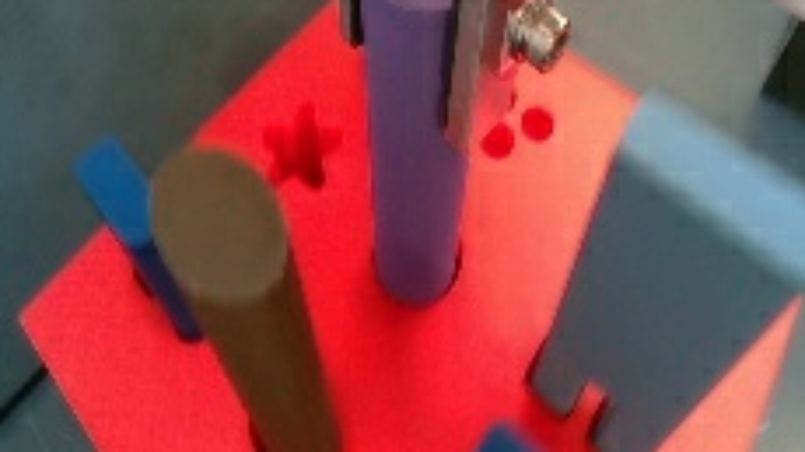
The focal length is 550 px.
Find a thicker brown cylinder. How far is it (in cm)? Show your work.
Position in the image: (257, 303)
Edges: (207, 340), (301, 293)
Size in pixels = √((301 − 207)² + (340 − 293)²) = 105 px
True size ≈ 2.1 cm
Depth = focal length × true size ÷ size in pixels = 550 × 2.1 ÷ 105 = 11.0 cm
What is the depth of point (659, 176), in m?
0.110
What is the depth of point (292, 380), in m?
0.131
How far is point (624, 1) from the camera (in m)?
0.358
